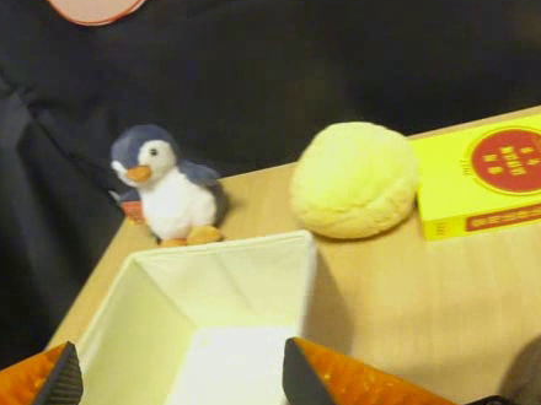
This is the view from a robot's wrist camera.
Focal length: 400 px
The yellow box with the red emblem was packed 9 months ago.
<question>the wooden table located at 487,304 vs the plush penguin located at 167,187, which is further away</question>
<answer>The plush penguin.</answer>
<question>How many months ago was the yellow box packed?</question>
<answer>9 months ago</answer>
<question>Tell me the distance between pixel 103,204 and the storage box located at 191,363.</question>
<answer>76.1 cm.</answer>
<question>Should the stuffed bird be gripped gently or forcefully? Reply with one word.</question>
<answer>Gently</answer>
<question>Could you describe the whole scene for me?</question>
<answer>A plush penguin, a fluffy round yellow object and a yellow box with a red round emblem sit on a light wooden table in front of a dark cloth backdrop. An open, pale bin stands in the foreground. Orange and black gripper fingers reach in from the bottom edge.</answer>
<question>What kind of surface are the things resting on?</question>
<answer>A light wood-coloured tabletop</answer>
